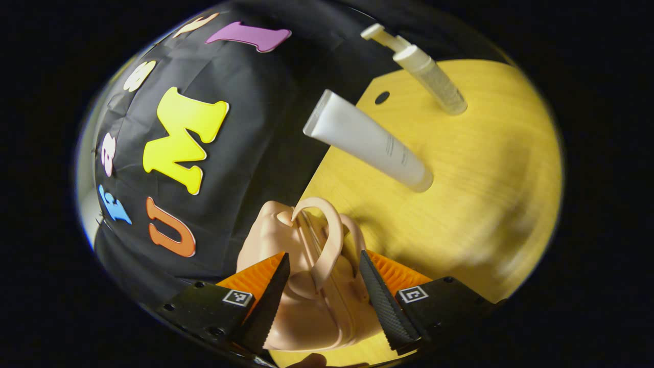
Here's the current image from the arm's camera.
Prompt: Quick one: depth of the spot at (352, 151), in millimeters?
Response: 122 millimeters

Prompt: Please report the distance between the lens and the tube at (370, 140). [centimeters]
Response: 11.6 centimeters

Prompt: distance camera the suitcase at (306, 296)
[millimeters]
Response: 103 millimeters

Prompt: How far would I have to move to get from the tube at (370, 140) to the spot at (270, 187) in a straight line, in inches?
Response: 15.3 inches

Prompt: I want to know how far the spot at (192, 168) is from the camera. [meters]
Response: 0.360 meters

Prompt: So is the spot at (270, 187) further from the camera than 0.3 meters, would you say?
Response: yes

